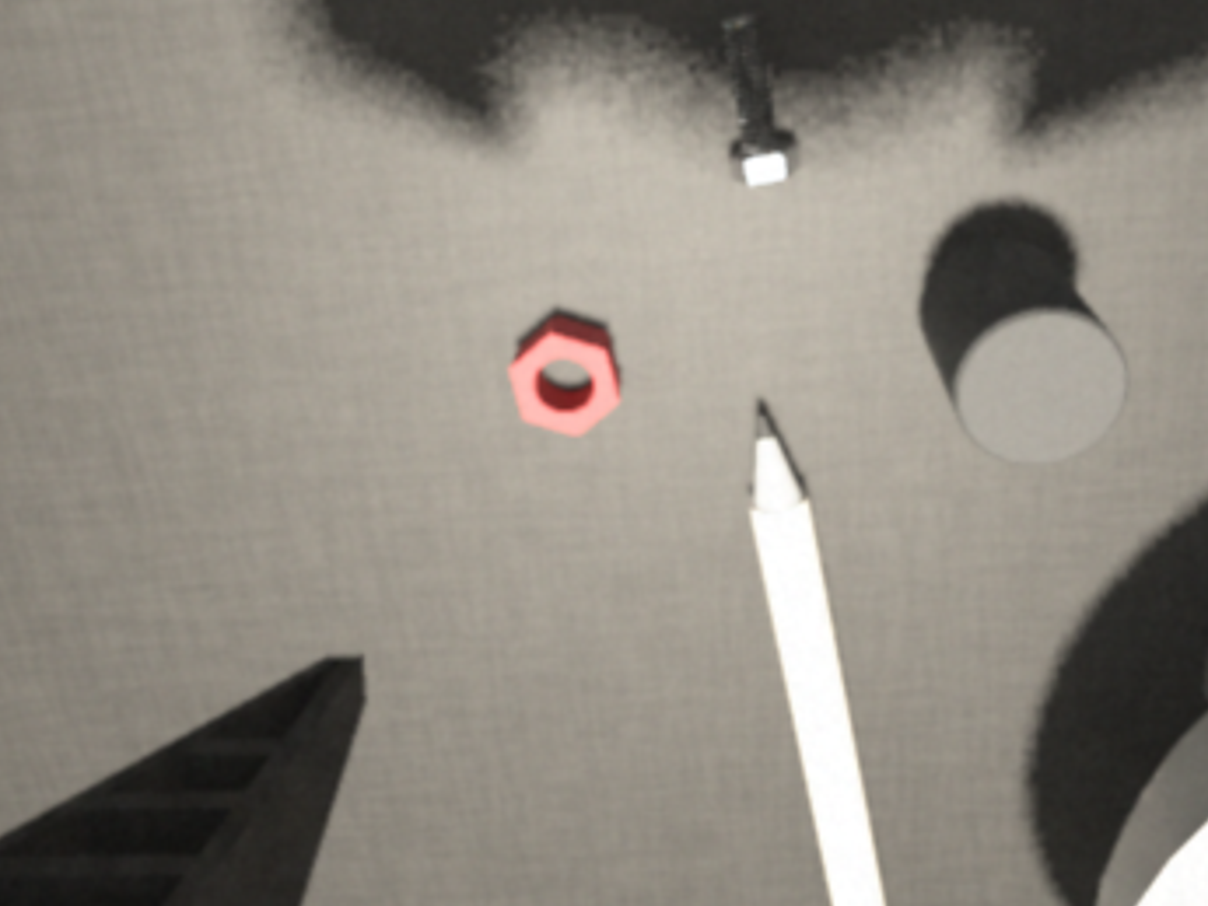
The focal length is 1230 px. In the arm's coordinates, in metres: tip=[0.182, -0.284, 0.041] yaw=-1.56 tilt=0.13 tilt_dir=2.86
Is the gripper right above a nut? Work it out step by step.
Nut: pixel (554, 400)
Where the gripper would land: (749, 266)
Error right in the picture ≈ -0.033 m
Error up in the picture ≈ -0.022 m
Picture right, in the arm's axes = (cos(yaw), sin(yaw)) = (cos(-1.56), sin(-1.56)) = (0.011, -1.000)
Picture up, in the arm's axes = (-sin(yaw), cos(yaw)) = (1.000, 0.011)
Move = error right · picture right + error up · picture up = -0.033 · (0.011, -1.000) + (-0.022) · (1.000, 0.011) = (-0.022, 0.033) m
Target = tip + move = (0.182, -0.284) + (-0.022, 0.033) = (0.160, -0.251) m
Length of the move = √((-0.022)² + 0.033²) = 0.040 m
Lined up (within 0.02 m)? 0.040 ≥ 0.02, so no
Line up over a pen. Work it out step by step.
Pen: pixel (821, 722)
Where the gripper would land: (749, 266)
Error right in the picture ≈ 0.014 m
Error up in the picture ≈ -0.084 m
Picture right, in the arm's axes = (cos(yaw), sin(yaw)) = (cos(-1.56), sin(-1.56)) = (0.011, -1.000)
Picture up, in the arm's axes = (-sin(yaw), cos(yaw)) = (1.000, 0.011)
Move = error right · picture right + error up · picture up = 0.014 · (0.011, -1.000) + (-0.084) · (1.000, 0.011) = (-0.084, -0.015) m
Target = tip + move = (0.182, -0.284) + (-0.084, -0.015) = (0.098, -0.299) m
Length of the move = √((-0.084)² + (-0.015)²) = 0.085 m
Lined up to begin with (within 0.02 m)? 0.085 ≥ 0.02, so no
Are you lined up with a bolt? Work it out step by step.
Bolt: pixel (754, 110)
Where the gripper would land: (749, 266)
Error right in the picture ≈ 0.000 m
Error up in the picture ≈ 0.027 m
Picture right, in the arm's axes = (cos(yaw), sin(yaw)) = (cos(-1.56), sin(-1.56)) = (0.011, -1.000)
Picture up, in the arm's axes = (-sin(yaw), cos(yaw)) = (1.000, 0.011)
Move = error right · picture right + error up · picture up = 0.000 · (0.011, -1.000) + 0.027 · (1.000, 0.011) = (0.027, 0.000) m
Target = tip + move = (0.182, -0.284) + (0.027, 0.000) = (0.209, -0.284) m
Length of the move = √(0.027² + 0.000²) = 0.027 m
Lined up (within 0.02 m)? 0.027 ≥ 0.02, so no
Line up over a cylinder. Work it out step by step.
Cylinder: pixel (1020, 355)
Where the gripper would land: (749, 266)
Error right in the picture ≈ 0.036 m
Error up in the picture ≈ -0.001 m
Picture right, in the arm's axes = (cos(yaw), sin(yaw)) = (cos(-1.56), sin(-1.56)) = (0.011, -1.000)
Picture up, in the arm's axes = (-sin(yaw), cos(yaw)) = (1.000, 0.011)
Move = error right · picture right + error up · picture up = 0.036 · (0.011, -1.000) + (-0.001) · (1.000, 0.011) = (-0.001, -0.036) m
Target = tip + move = (0.182, -0.284) + (-0.001, -0.036) = (0.181, -0.320) m
Length of the move = √((-0.001)² + (-0.036)²) = 0.036 m
Lined up to begin with (within 0.02 m)? 0.036 ≥ 0.02, so no
